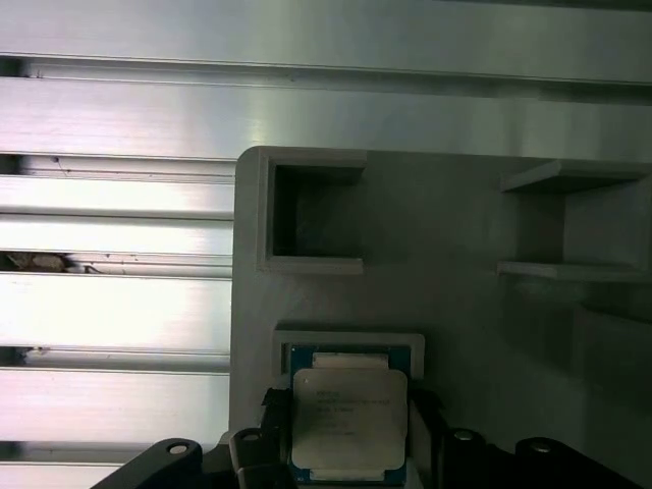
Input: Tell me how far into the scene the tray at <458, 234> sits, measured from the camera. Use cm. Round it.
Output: about 16 cm
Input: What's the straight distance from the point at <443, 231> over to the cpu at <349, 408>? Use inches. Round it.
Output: about 3 in
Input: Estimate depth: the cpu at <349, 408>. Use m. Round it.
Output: about 0.14 m
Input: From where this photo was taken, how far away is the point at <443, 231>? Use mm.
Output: about 163 mm
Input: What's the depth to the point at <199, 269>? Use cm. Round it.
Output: about 17 cm
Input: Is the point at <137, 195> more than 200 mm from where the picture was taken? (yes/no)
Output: no
